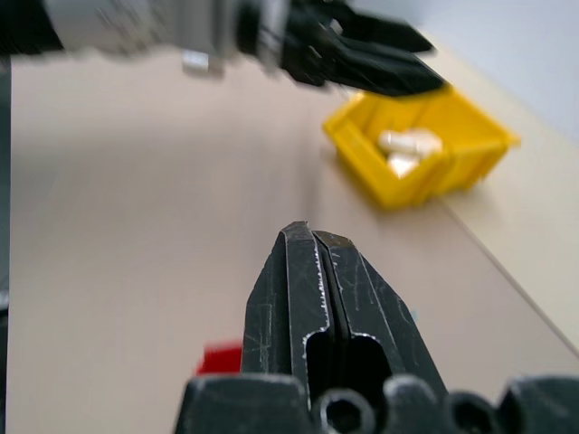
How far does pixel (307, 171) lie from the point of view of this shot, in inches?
14.9 in.
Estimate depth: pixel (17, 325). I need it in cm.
21.3 cm.
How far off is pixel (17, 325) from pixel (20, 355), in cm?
2.0 cm.
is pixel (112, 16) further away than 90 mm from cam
Yes.
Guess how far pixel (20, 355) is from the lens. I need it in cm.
20.2 cm.
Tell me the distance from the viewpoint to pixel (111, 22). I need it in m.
0.223 m.
